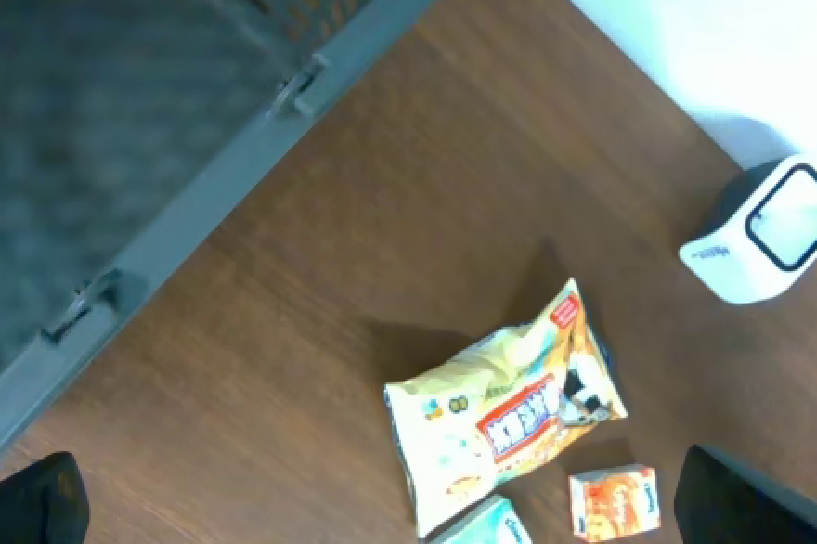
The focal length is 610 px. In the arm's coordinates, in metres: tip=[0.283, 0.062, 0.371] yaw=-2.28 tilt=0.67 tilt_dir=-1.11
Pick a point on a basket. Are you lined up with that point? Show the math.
Basket: at (60, 86)
Where the gripper would land if lowered vertically: (233, 389)
Error right in the image ≈ -0.133 m
Error up in the image ≈ 0.212 m
Image right, in the arm's axes = (cos(yaw), sin(yaw)) = (cos(-2.28), sin(-2.28)) = (-0.651, -0.759)
Image up, in the arm's axes = (-sin(yaw), cos(yaw)) = (0.759, -0.651)
Move = error right × image right + error up × image up = -0.133 × (-0.651, -0.759) + 0.212 × (0.759, -0.651) = (0.247, -0.037) m
Goal = tip + move = (0.283, 0.062) + (0.247, -0.037) = (0.530, 0.025) m
Distance to move = √(0.247² + (-0.037)²) = 0.250 m
Lined up (within 0.02 m)? 0.250 ≥ 0.02, so no
